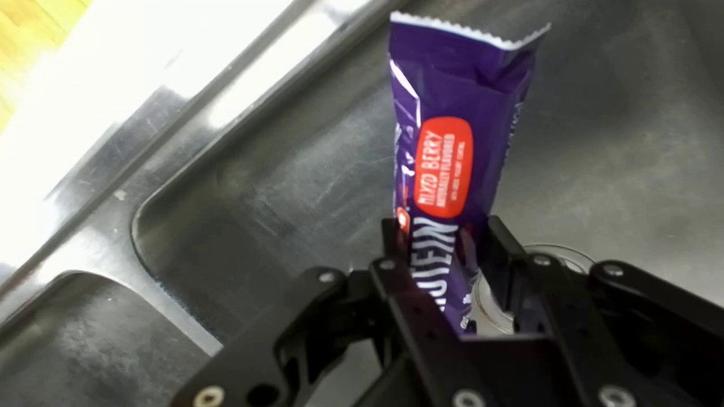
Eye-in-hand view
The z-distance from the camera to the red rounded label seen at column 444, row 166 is 138 millimetres.
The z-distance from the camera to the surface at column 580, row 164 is 310 millimetres.
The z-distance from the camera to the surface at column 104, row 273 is 270 millimetres.
